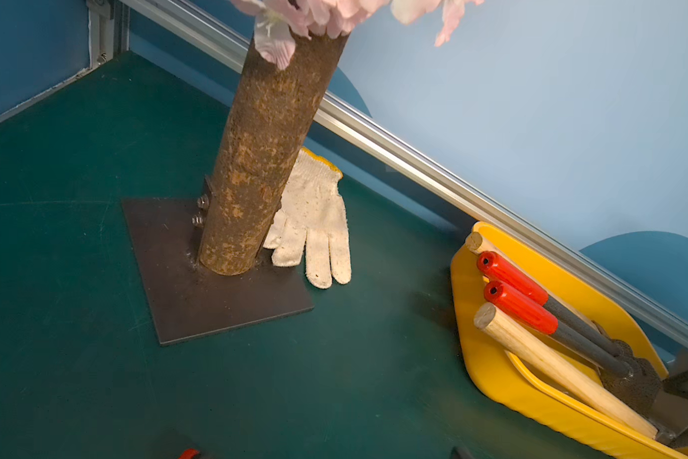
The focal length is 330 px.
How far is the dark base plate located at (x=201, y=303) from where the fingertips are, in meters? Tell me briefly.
approx 0.21 meters

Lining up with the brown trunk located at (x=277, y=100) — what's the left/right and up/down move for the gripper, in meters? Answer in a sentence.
That's 0.03 meters left and 0.08 meters up.

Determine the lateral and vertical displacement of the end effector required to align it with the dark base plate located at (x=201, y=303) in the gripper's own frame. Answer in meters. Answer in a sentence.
Move the gripper 0.10 meters left and 0.06 meters down.

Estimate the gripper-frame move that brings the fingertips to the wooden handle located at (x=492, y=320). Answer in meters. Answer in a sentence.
The fingertips will meet the wooden handle located at (x=492, y=320) after a gripper-frame move of 0.15 meters right, 0.09 meters down and 0.18 meters forward.

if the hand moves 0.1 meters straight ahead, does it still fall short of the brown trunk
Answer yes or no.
yes

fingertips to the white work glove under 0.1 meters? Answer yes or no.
no

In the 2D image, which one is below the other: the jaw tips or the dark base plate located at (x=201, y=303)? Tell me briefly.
The jaw tips appear below the dark base plate located at (x=201, y=303) in the 2D image.

